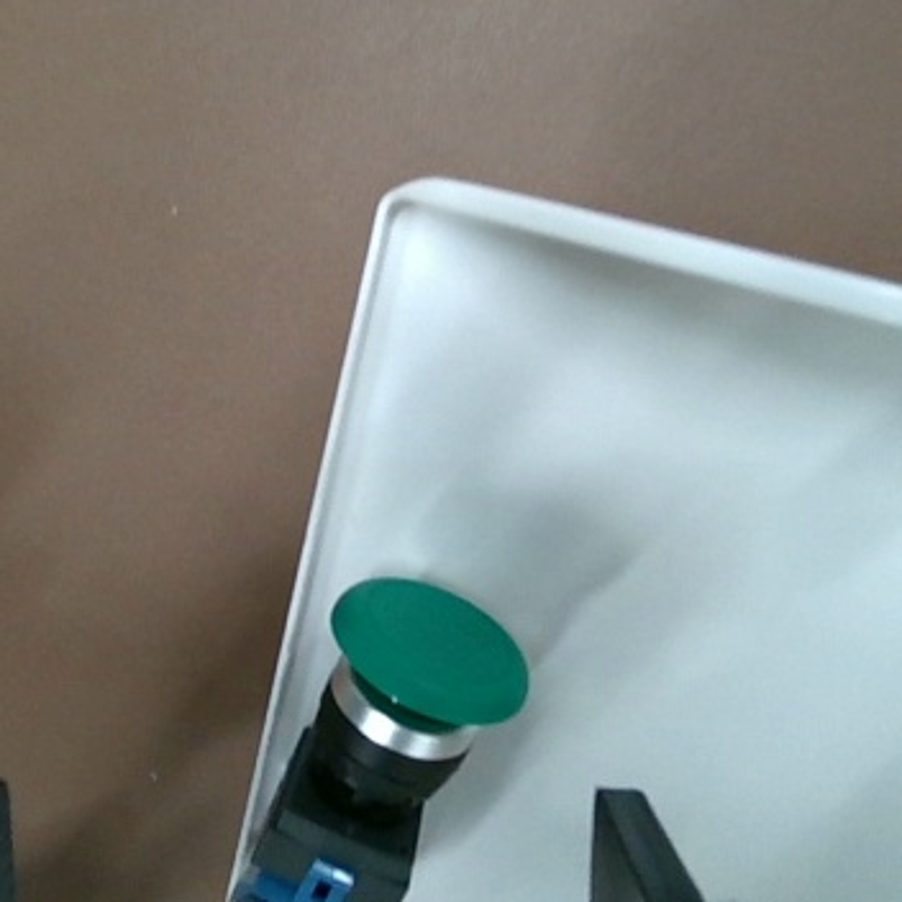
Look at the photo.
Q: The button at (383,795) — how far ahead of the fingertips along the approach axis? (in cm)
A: 2.8cm
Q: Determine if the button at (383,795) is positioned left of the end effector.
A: nope
